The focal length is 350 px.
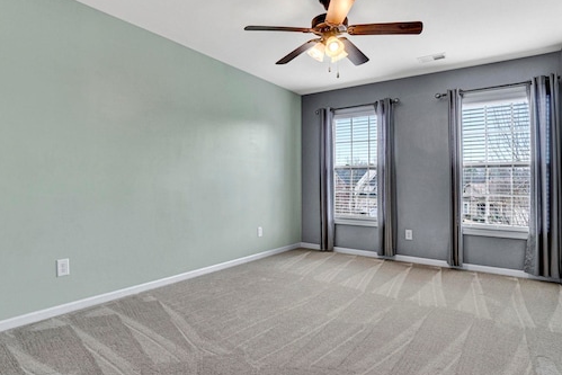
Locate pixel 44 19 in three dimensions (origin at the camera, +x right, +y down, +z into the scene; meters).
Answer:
(-1.83, -1.30, 2.62)

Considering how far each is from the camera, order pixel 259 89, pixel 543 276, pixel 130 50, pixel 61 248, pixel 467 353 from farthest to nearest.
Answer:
pixel 259 89
pixel 543 276
pixel 130 50
pixel 61 248
pixel 467 353

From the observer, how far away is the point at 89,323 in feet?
8.44

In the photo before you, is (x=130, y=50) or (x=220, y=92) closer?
(x=130, y=50)

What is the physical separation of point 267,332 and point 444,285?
2173 mm

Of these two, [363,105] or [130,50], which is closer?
[130,50]

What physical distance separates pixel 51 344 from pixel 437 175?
435 cm

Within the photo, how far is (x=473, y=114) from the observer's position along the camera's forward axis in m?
4.35

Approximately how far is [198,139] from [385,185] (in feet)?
8.46

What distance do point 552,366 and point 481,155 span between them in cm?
279

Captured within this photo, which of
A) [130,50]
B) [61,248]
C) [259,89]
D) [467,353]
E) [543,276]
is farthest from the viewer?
[259,89]

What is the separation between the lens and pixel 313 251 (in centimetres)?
534

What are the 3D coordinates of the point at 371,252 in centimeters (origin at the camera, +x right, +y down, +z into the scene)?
(130, 94, 503)

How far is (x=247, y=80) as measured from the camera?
4637mm

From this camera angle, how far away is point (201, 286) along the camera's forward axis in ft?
11.6

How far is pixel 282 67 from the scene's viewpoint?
172 inches

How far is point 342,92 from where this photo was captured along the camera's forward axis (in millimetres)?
5283

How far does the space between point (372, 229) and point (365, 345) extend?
286cm

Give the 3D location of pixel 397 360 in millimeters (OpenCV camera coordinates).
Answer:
(696, 1040, 2110)

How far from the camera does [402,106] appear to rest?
4.76 metres

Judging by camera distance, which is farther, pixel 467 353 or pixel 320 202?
pixel 320 202

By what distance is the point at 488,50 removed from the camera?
3847mm

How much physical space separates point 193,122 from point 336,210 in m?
2.62
